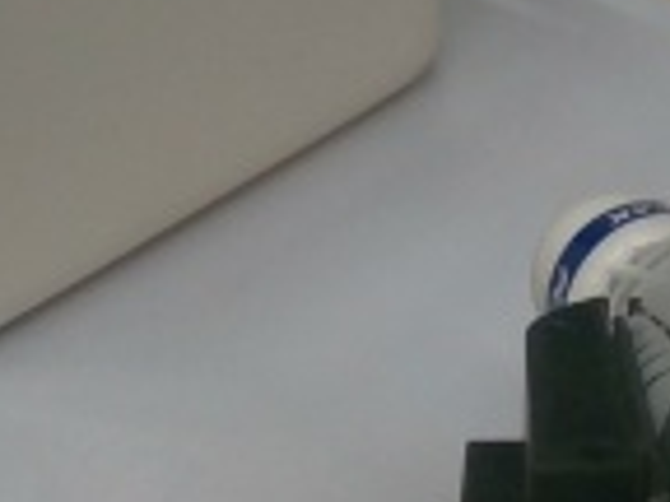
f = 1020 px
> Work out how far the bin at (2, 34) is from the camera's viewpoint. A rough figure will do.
29 cm
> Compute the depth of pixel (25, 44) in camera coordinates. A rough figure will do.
29 cm
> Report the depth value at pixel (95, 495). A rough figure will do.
29 cm
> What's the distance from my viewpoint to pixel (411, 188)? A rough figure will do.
37 cm
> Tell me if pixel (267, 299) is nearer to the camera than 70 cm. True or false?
True
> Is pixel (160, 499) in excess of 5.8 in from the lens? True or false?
True
